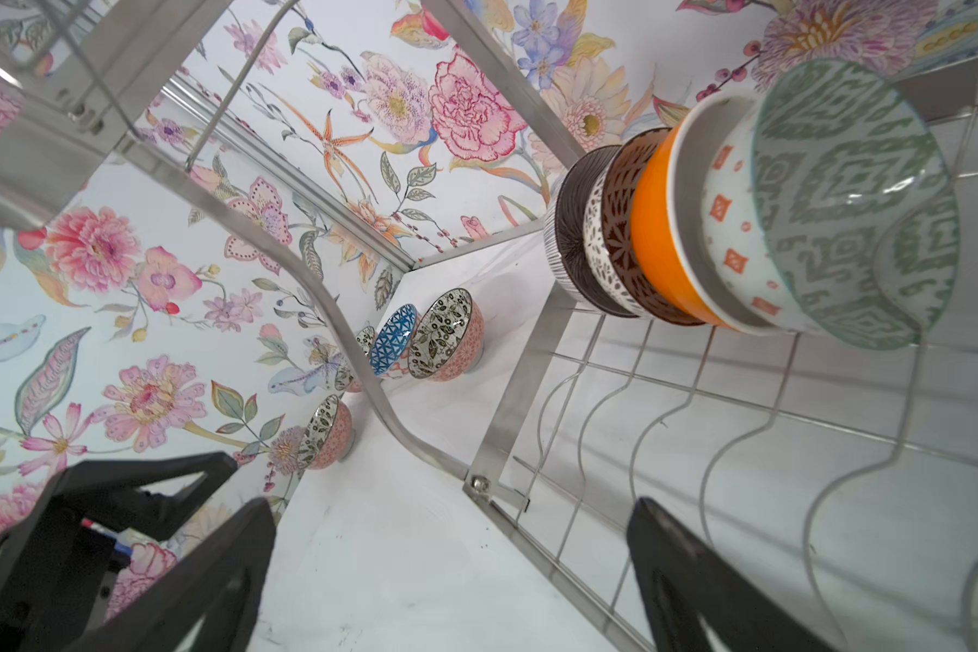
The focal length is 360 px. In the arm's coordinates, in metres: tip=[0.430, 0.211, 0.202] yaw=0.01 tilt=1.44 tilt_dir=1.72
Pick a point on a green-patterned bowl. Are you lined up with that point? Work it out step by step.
Green-patterned bowl: pixel (847, 159)
Going straight down, the gripper lands at: (730, 647)
Offset right in the picture ≈ 0.171 m
Offset up in the picture ≈ 0.143 m
Picture right, in the arm's axes = (cos(yaw), sin(yaw)) = (cos(0.01), sin(0.01)) = (1.000, 0.010)
Picture up, in the arm's axes = (-sin(yaw), cos(yaw)) = (-0.010, 1.000)
Move = offset right * picture right + offset up * picture up = 0.171 * (1.000, 0.010) + 0.143 * (-0.010, 1.000) = (0.170, 0.145) m
Goal = tip + move = (0.430, 0.211) + (0.170, 0.145) = (0.600, 0.356) m
Length of the move = sqrt(0.170^2 + 0.145^2) = 0.223 m
Lined up (within 0.02 m)? 0.223 >= 0.02, so no
